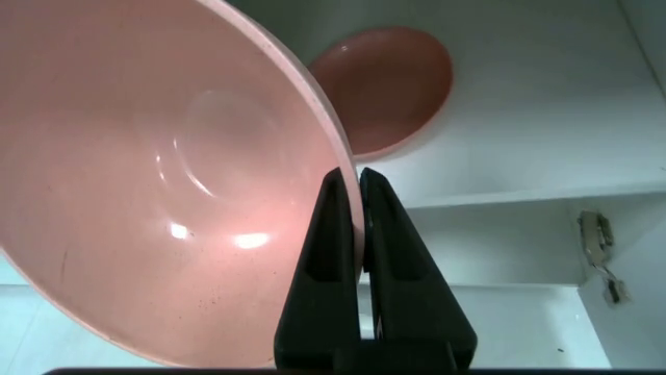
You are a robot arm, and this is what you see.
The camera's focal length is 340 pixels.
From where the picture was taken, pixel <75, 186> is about 6 in away.
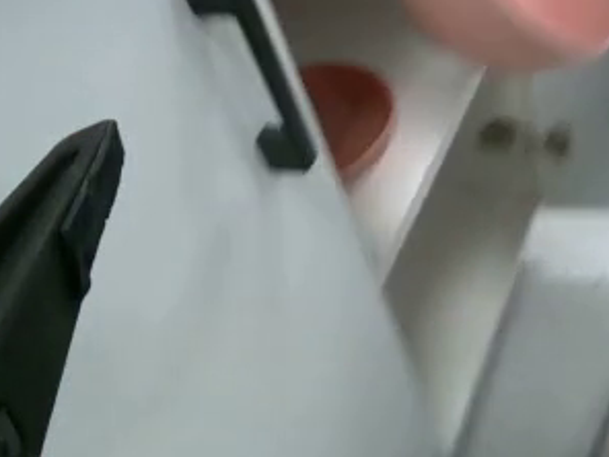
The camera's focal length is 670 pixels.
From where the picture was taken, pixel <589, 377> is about 31 in away.
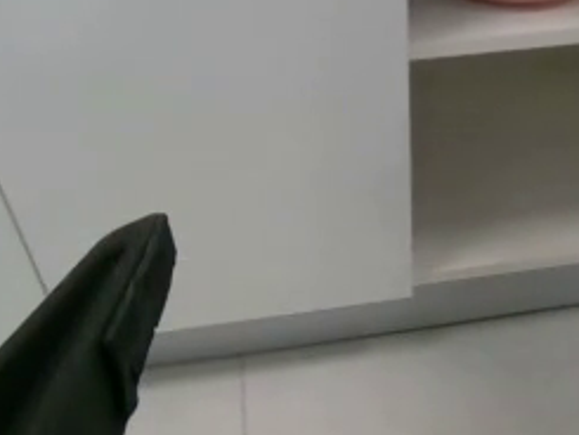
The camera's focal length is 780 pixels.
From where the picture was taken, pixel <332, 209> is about 31 in away.
